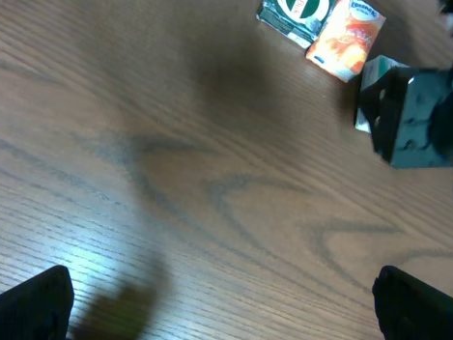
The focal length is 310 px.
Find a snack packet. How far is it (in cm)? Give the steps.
Pixel: (339, 49)
Edges: (326, 25), (369, 50)
Size in the image = sqrt((369 - 326)^2 + (50 - 25)^2) = 50 px
Real size ≈ 4.9 cm
Distance from the camera = focal length * real size / size in the image = 310 * 4.9 / 50 = 30.4 cm
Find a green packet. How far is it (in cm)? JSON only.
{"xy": [297, 17], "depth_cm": 29.2}
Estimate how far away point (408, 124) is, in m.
0.207
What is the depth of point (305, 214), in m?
0.309
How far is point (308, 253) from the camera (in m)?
0.307
